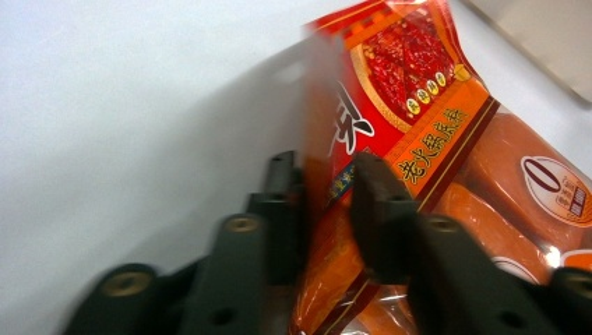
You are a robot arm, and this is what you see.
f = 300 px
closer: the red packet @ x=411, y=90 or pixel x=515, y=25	The red packet @ x=411, y=90.
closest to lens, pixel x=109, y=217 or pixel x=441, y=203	Pixel x=109, y=217.
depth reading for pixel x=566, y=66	22 cm.
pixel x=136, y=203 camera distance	9 cm.
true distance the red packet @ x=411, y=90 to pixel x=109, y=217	14 cm.
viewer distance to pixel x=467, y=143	14 cm.
